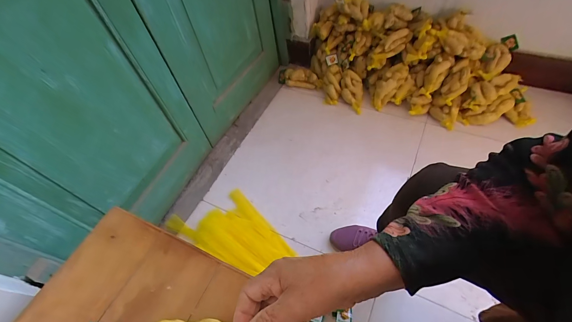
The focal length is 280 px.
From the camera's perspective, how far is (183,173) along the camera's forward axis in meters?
0.927

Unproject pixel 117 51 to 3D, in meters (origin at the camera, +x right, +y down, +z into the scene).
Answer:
(-0.382, -0.248, 0.626)

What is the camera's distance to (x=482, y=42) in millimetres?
994

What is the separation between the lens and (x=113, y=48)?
61.8 cm

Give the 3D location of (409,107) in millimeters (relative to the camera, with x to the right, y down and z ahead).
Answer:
(466, -202, 1042)

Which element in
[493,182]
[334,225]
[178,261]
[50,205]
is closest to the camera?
[493,182]

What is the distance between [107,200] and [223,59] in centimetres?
58.1

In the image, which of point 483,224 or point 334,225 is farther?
point 334,225

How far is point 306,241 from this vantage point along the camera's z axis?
807mm

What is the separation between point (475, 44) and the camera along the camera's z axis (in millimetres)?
939

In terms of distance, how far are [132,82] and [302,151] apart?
0.586 m

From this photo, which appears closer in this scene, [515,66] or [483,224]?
[483,224]

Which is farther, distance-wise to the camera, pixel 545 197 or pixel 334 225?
pixel 334 225

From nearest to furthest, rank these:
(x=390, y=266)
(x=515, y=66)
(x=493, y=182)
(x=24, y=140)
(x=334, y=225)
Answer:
(x=390, y=266)
(x=493, y=182)
(x=24, y=140)
(x=334, y=225)
(x=515, y=66)

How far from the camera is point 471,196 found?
276mm

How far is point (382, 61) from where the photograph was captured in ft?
3.347

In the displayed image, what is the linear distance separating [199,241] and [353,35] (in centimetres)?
89.1

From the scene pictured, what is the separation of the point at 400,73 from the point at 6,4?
3.556 feet

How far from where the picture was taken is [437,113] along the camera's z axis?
3.310ft

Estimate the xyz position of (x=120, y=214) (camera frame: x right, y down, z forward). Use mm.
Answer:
(-281, 91, 469)

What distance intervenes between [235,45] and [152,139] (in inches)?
18.68

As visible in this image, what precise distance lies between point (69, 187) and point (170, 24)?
1.525 ft

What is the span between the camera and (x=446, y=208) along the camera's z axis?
10.80 inches
